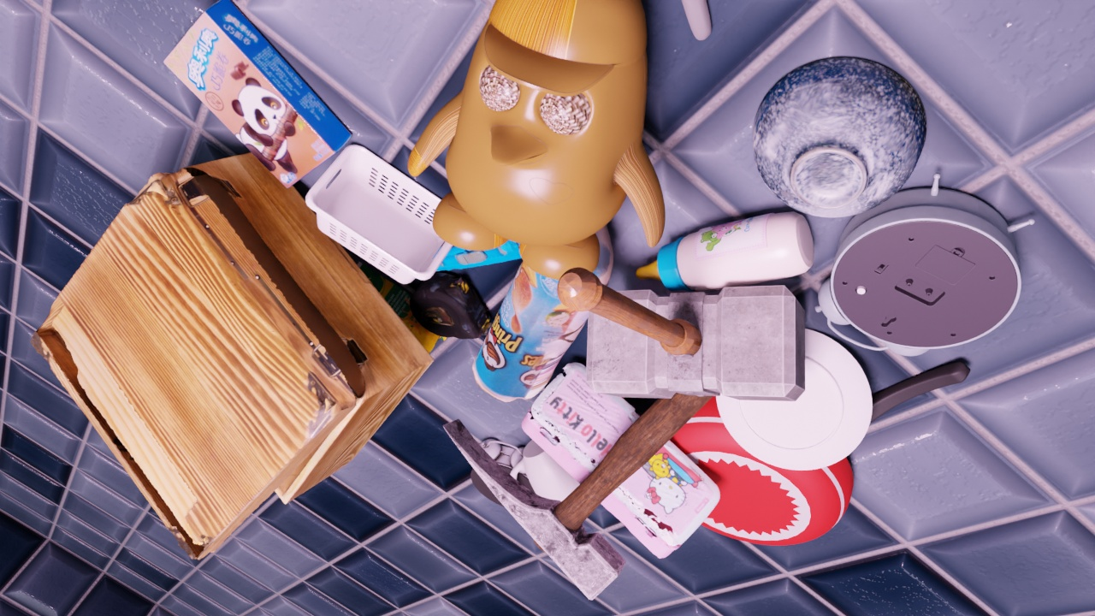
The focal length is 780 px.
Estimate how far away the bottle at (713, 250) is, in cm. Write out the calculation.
Edges: (636, 270), (813, 239)
Actual size across the view ~ 14.4 cm
Apparent size = sqrt((813 - 636)**2 + (270 - 239)**2) = 180 px
Distance = focal length * actual size / apparent size = 780 * 14.4 / 180 = 62.4 cm
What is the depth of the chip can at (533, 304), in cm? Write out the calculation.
Edges: (603, 228), (509, 402)
Actual size across the view ~ 18.2 cm
Apparent size = sqrt((603 - 509)**2 + (402 - 228)**2) = 198 px
Distance = focal length * actual size / apparent size = 780 * 18.2 / 198 = 71.7 cm
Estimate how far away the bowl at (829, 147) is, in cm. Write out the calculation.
Edges: (753, 135), (926, 135)
Actual size across the view ~ 11.6 cm
Apparent size = 926 - 753 = 173 px
Distance = focal length * actual size / apparent size = 780 * 11.6 / 173 = 52.3 cm
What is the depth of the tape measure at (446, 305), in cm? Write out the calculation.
Edges: (411, 310), (489, 310)
Actual size across the view ~ 7.9 cm
Apparent size = 489 - 411 = 78 px
Distance = focal length * actual size / apparent size = 780 * 7.9 / 78 = 79.0 cm
